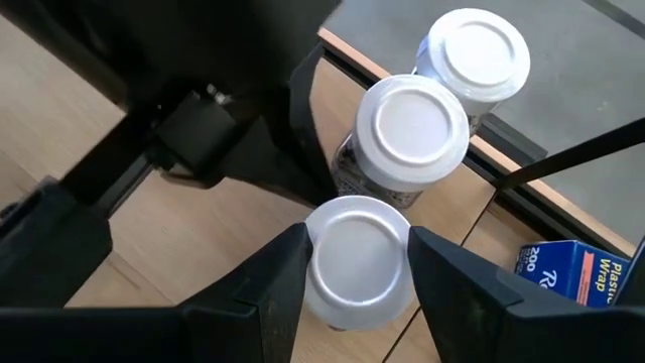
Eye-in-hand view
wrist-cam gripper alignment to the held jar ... 0.000 m left, 0.005 m down
